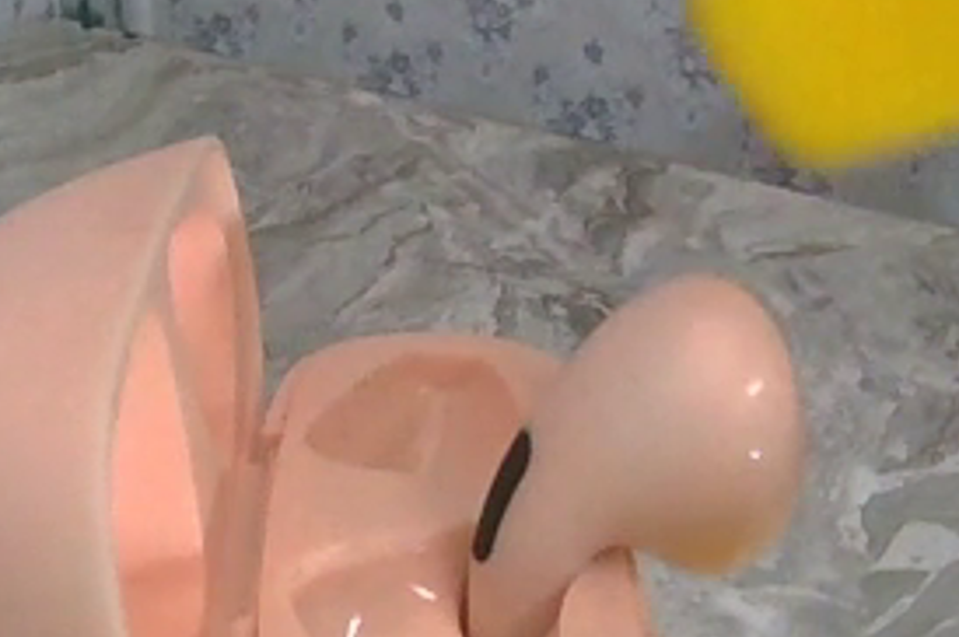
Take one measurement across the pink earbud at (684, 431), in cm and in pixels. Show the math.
Actual size ≈ 1.6 cm
Edge pixels: (489, 507), (796, 388)
Apparent size = √((796 − 489)² + (507 − 388)²) = 329 px
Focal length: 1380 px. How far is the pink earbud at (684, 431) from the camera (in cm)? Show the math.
Distance = focal length × actual size ÷ apparent size = 1380 × 1.6 ÷ 329 = 6.7 cm
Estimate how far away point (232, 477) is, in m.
0.072
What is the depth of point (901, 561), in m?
0.422
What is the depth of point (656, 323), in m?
0.064
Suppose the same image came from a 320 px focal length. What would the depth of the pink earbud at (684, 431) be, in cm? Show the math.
Distance = focal length × actual size ÷ apparent size = 320 × 1.6 ÷ 329 = 1.6 cm
